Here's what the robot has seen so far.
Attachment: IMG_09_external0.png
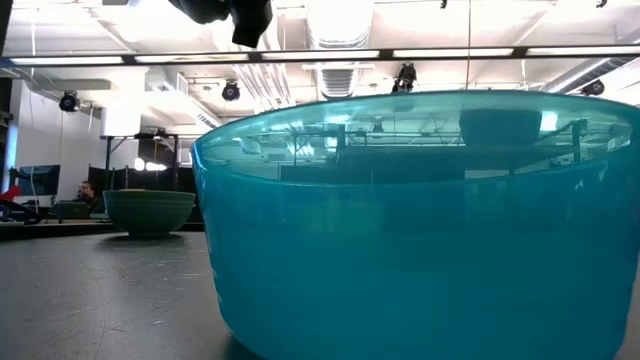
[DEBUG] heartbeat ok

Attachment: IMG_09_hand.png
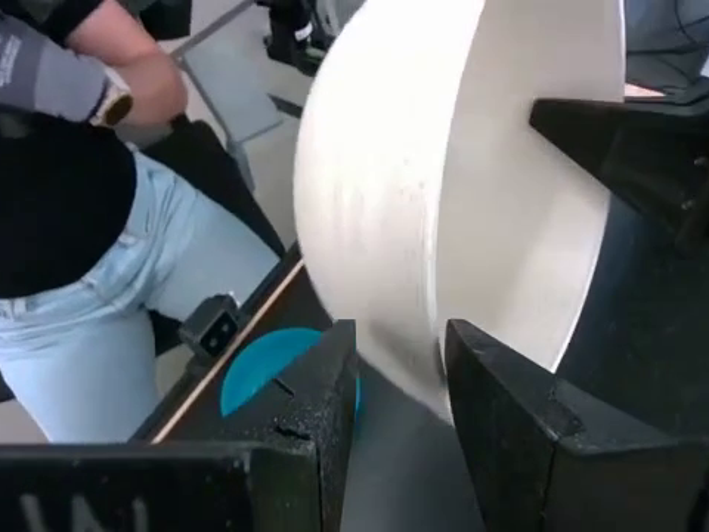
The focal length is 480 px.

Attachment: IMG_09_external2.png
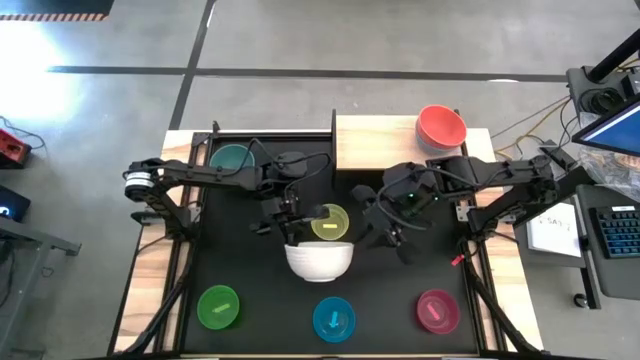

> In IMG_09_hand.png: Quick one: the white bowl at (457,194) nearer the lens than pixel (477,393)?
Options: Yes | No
No
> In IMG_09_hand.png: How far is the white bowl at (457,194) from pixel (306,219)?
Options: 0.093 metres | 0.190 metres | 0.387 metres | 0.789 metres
0.093 metres
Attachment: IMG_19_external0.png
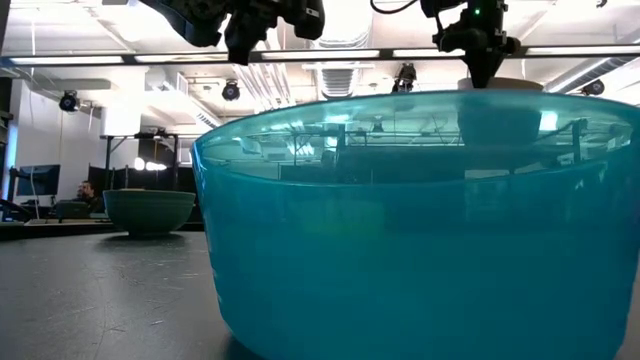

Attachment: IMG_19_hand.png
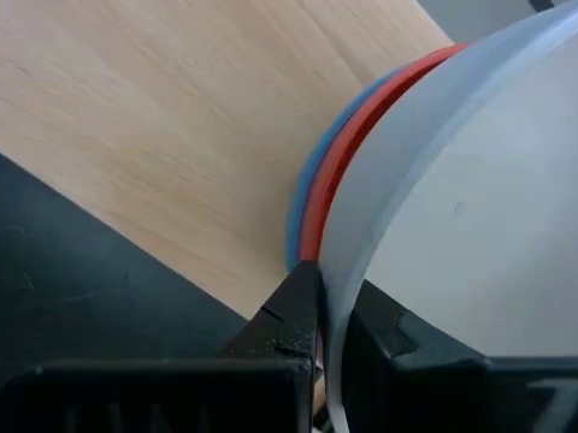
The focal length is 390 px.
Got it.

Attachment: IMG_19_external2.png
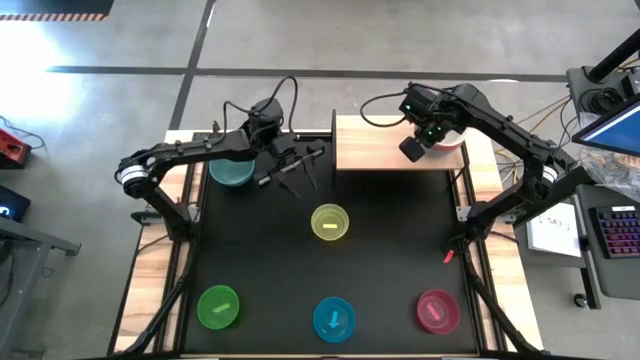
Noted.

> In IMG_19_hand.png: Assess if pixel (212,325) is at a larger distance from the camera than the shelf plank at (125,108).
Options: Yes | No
Yes
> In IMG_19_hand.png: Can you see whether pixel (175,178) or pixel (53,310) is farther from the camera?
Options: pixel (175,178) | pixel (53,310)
pixel (53,310)
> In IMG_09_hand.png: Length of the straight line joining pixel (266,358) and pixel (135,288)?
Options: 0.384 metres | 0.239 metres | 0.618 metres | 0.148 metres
0.384 metres
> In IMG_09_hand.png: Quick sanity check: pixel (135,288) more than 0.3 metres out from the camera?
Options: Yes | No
Yes
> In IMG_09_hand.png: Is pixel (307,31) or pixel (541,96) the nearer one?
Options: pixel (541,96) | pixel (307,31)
pixel (541,96)
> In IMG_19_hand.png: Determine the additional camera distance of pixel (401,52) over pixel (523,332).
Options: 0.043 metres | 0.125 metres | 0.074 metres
0.074 metres
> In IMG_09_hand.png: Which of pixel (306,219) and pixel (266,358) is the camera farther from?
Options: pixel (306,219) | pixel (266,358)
pixel (266,358)
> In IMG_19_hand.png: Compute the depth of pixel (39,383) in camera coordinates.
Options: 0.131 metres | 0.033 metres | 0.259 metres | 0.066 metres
0.033 metres
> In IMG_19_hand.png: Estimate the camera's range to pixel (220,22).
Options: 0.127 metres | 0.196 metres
0.196 metres
